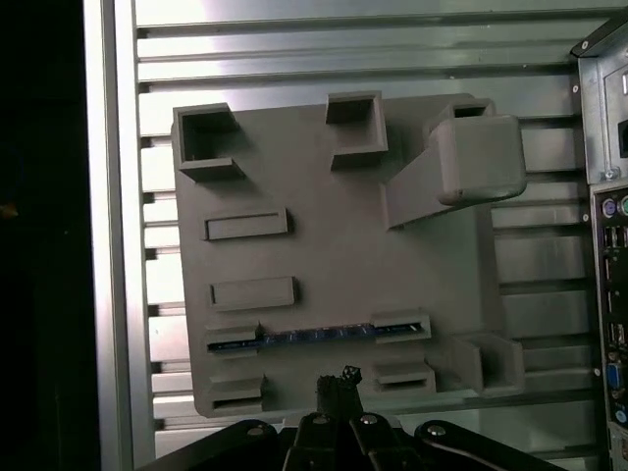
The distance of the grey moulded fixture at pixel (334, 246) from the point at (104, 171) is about 170 millimeters.
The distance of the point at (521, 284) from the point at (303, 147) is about 184 millimeters.
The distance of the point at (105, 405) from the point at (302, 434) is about 224 millimeters.
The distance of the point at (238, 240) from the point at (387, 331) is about 115 millimeters.
